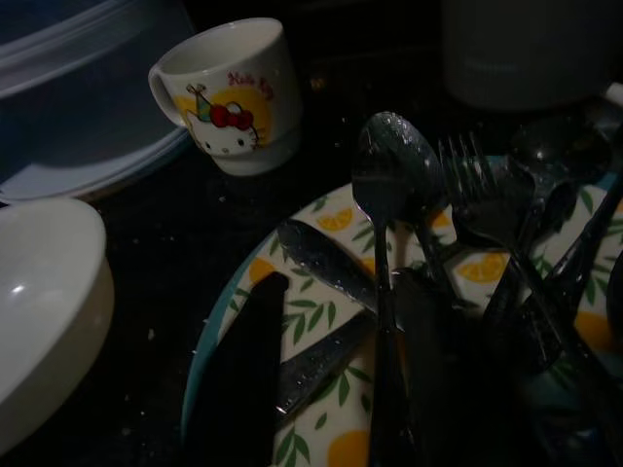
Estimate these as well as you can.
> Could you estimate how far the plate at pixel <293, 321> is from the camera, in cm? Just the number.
16.9
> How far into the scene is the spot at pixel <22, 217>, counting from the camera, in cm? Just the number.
22.9
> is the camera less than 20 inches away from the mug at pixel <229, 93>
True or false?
true
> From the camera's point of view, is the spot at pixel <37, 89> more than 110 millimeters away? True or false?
true
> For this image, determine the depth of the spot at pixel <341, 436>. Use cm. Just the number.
13.1
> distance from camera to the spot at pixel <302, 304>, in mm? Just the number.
174
